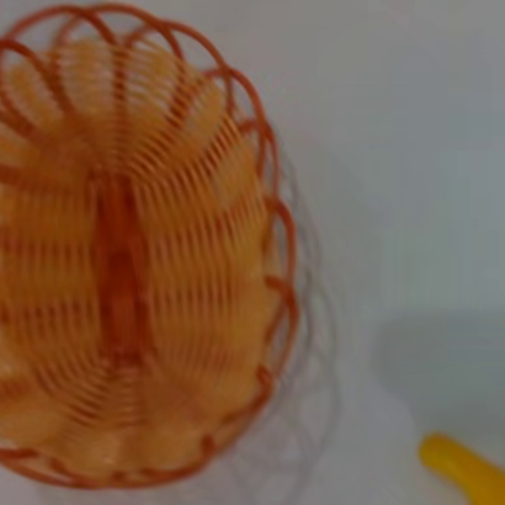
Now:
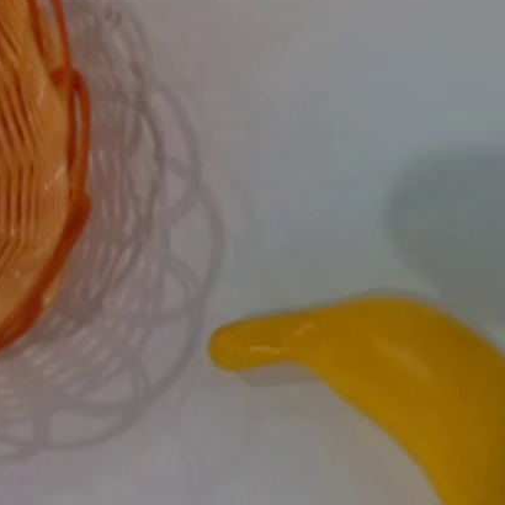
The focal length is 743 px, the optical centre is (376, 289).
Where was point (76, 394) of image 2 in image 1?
out of view
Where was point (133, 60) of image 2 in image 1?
[309, 264]
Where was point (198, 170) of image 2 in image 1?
[336, 361]
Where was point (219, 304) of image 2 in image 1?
[326, 471]
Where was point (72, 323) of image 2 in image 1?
[213, 455]
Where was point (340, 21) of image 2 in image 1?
[466, 276]
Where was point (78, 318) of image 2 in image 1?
[218, 453]
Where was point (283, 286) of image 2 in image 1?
[378, 470]
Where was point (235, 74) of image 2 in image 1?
[381, 295]
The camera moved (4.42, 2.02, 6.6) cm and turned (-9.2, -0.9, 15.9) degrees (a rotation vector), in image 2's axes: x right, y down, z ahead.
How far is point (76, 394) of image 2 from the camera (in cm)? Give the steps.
Same point in image 1: out of view, so can't triangulate
Depth ≈ 20.8 cm
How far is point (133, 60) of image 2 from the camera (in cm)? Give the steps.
Same point in image 1: (309, 264)
Lens distortion: small
Corrected for the turn = (309, 264) rotated by (9.2, 0.9, -15.9) degrees = (299, 163)
Disparity in x = 299 - 133 = 166 px
Pixels from centre = 299 - 376 = -77 px
Depth = (focal length · move right - pixels from centre · move ahead) / disparity = (743 · 4.42 - (-77) · 6.6) / 166 = (3284.06 - (-508.2)) / 166 = 3792.26 / 166 = 22.8 cm
